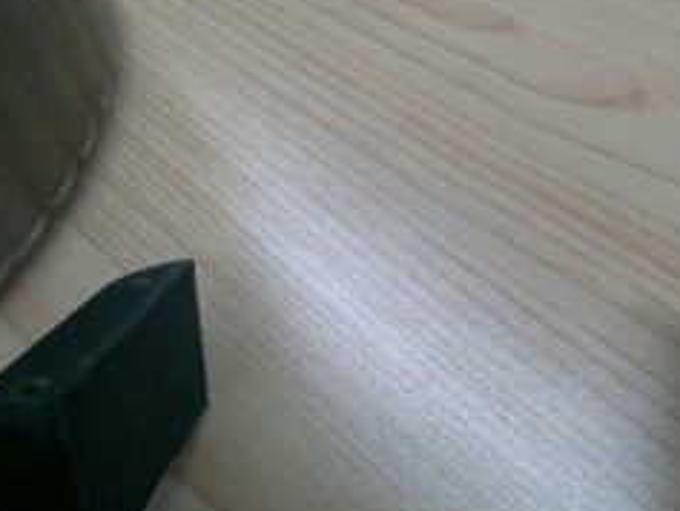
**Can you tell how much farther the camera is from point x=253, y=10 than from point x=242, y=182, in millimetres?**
23 millimetres

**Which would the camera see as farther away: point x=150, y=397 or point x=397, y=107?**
Point x=397, y=107

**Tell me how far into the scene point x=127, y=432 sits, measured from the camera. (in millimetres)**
75 millimetres

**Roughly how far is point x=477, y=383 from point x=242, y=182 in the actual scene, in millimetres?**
58 millimetres

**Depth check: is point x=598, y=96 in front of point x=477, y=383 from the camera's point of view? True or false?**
False

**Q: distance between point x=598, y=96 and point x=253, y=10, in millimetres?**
79 millimetres

